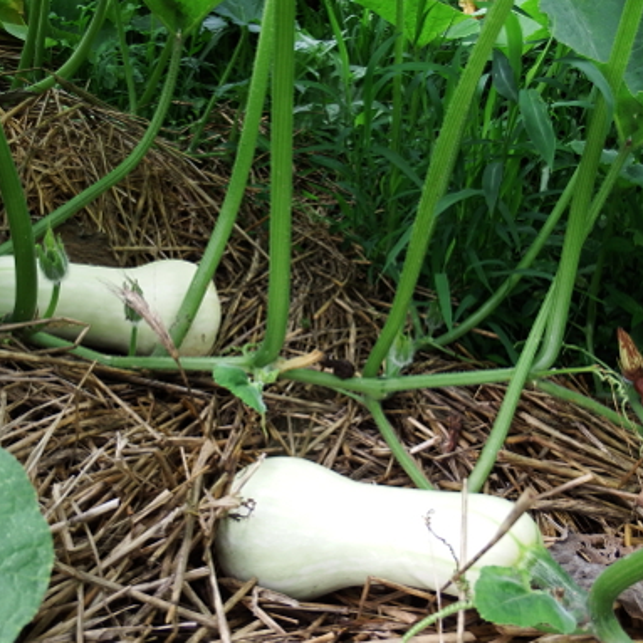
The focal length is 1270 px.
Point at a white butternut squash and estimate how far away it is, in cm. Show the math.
Location: (356, 531)
Endpoints: (219, 527), (541, 541)
Size in pixels = √((541 - 219)² + (541 - 527)²) = 322 px
Physical size ≈ 24.9 cm
Distance = focal length × physical size / size in pixels = 1270 × 24.9 / 322 = 98.2 cm
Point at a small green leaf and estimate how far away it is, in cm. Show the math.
Location: (519, 601)
Endpoints: (475, 583), (575, 627)
Size in pixels = √((575 - 475)² + (627 - 583)²) = 109 px
Physical size ≈ 7.2 cm
Distance = focal length × physical size / size in pixels = 1270 × 7.2 / 109 = 83.9 cm
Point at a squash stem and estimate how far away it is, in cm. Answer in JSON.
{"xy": [91, 188], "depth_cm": 122.4}
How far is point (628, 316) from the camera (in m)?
1.284
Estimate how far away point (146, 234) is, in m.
1.339
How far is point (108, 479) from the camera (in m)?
0.983
